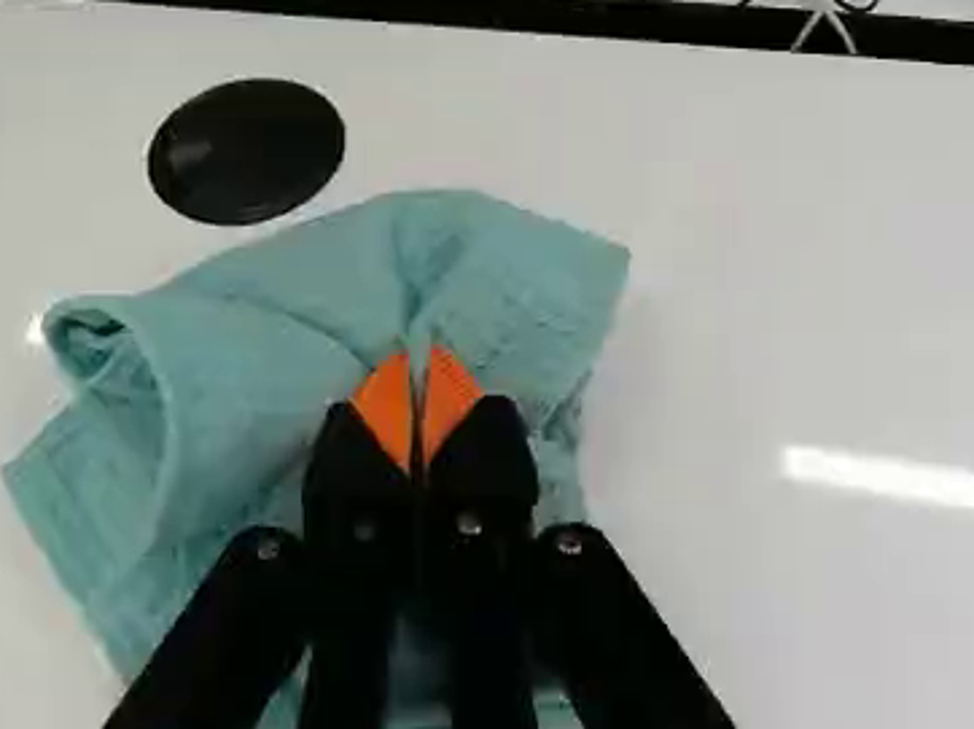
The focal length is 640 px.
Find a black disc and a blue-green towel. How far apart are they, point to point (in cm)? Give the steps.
Black disc: at (246, 151), depth ≈ 28.3 cm
Blue-green towel: at (211, 375), depth ≈ 18.0 cm
Gap in the image plane ≈ 8.4 cm
Depth gap = 28.3 - 18.0 = 10.3 cm
Total distance = sqrt(gap in the image plane^2 + depth gap^2) = sqrt(8.4^2 + 10.3^2) = 13.3 cm
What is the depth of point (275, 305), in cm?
20.2
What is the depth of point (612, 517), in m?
0.198
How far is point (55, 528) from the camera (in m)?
0.186
